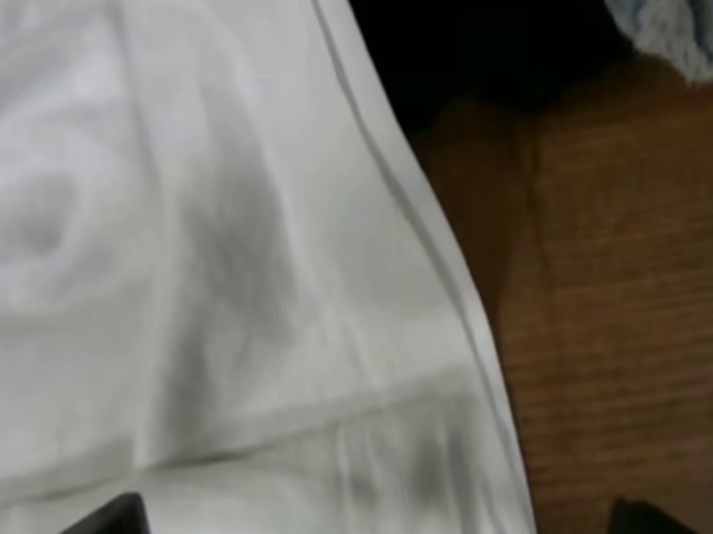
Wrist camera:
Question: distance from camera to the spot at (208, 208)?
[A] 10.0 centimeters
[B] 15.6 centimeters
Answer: [B]

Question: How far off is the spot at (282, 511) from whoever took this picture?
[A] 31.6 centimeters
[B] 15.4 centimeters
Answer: [B]

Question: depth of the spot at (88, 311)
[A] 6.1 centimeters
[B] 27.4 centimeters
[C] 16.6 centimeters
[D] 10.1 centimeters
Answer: [C]

